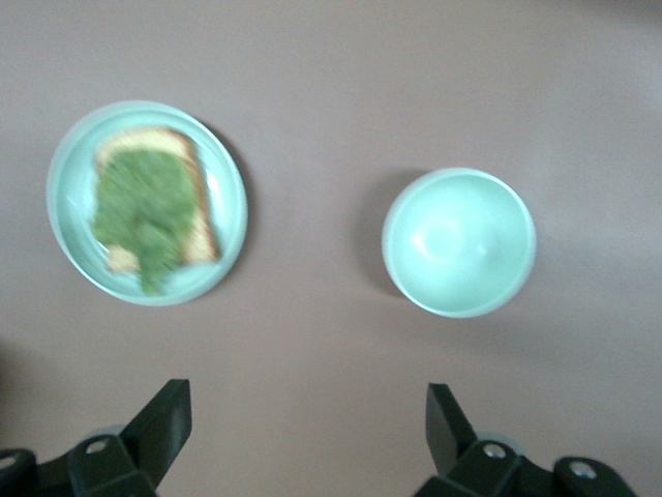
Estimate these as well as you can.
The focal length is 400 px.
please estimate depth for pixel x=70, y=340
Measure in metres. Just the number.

0.447

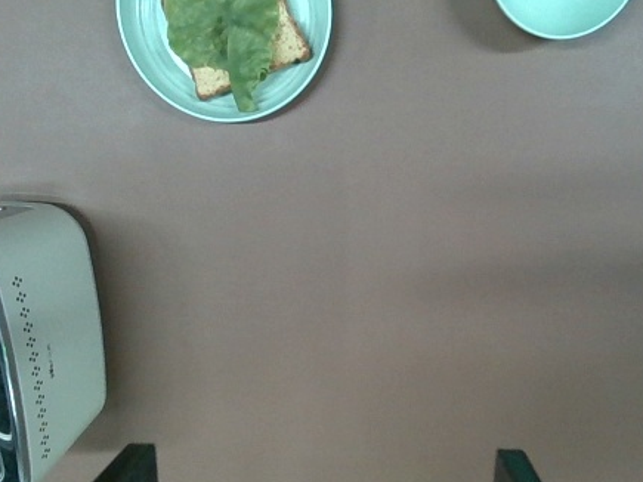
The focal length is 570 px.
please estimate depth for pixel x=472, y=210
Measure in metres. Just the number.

0.586

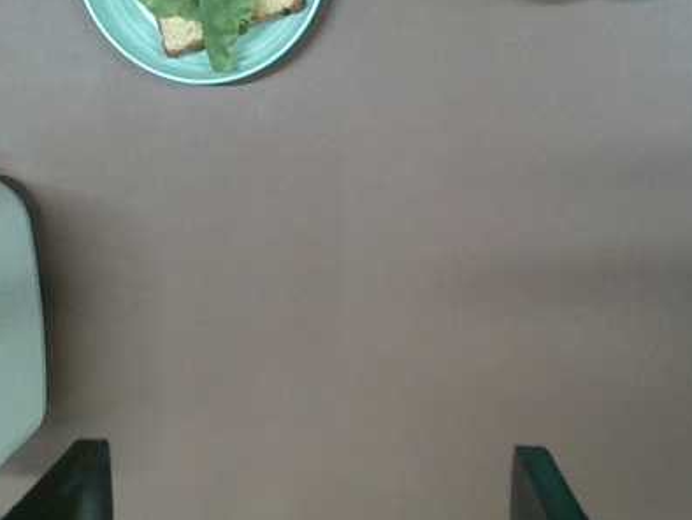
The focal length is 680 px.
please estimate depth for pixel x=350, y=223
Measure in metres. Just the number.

0.572

